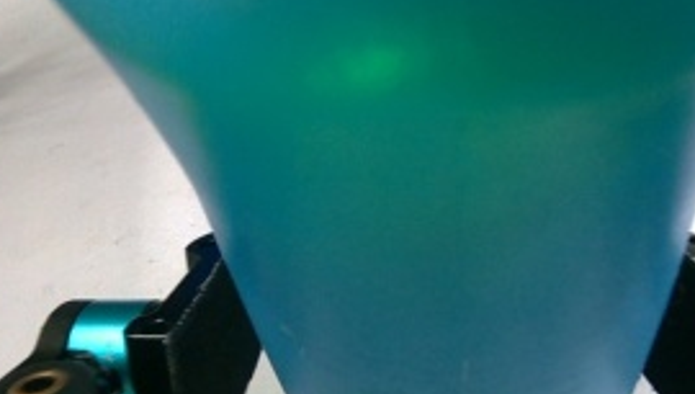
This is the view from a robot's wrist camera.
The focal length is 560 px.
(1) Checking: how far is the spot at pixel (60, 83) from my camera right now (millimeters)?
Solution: I'd say 322 millimeters.
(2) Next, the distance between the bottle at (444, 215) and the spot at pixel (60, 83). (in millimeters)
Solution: About 329 millimeters apart.
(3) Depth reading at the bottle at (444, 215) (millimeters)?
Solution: Roughly 46 millimeters from the viewpoint.
